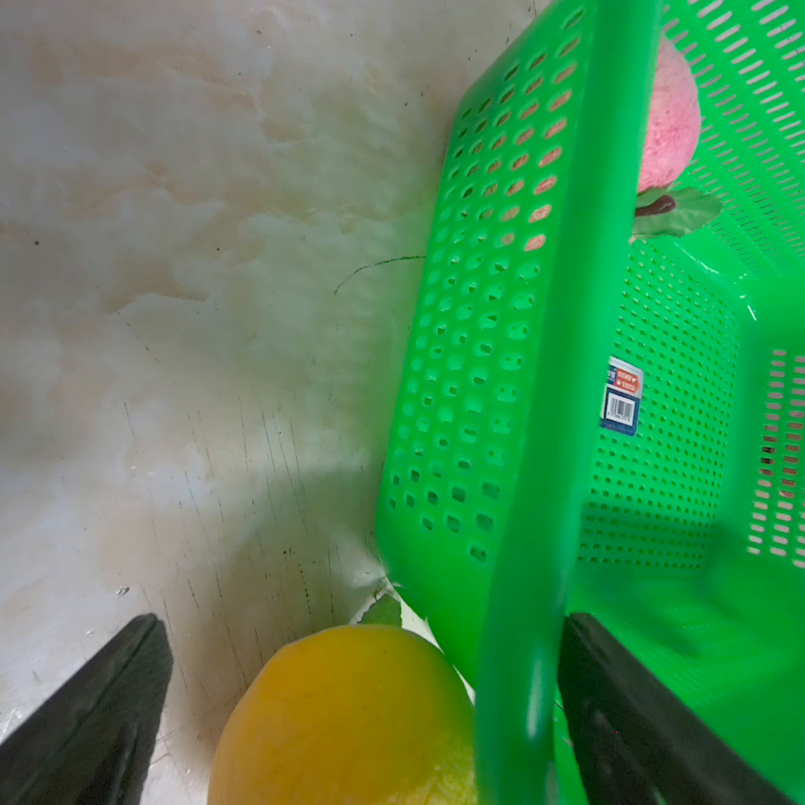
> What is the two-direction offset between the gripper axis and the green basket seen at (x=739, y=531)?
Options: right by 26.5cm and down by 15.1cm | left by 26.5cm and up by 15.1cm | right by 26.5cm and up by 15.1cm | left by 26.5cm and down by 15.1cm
right by 26.5cm and down by 15.1cm
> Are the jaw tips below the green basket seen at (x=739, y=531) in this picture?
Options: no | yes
yes
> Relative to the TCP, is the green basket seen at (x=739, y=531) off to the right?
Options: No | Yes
Yes
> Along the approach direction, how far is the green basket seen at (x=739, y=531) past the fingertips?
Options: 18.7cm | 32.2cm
18.7cm
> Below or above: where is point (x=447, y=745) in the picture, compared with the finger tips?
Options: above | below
below
